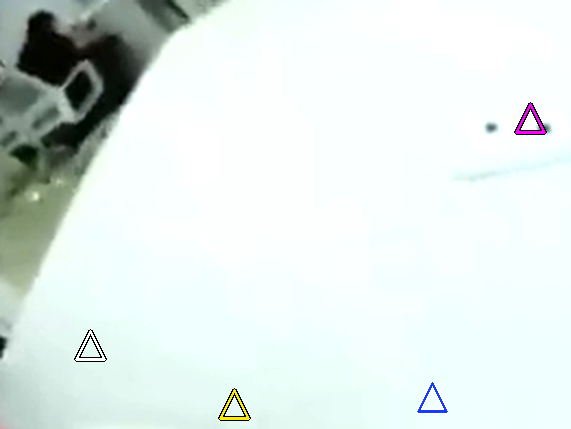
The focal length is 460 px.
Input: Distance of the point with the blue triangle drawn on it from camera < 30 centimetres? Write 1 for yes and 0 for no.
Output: 1
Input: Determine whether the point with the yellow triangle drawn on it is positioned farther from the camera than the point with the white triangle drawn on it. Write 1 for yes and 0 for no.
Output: 0
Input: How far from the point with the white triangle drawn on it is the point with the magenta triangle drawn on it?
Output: about 35.9 centimetres
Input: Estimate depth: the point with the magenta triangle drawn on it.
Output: about 25.7 centimetres
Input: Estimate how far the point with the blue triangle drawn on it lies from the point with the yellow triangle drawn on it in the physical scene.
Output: about 10.7 centimetres
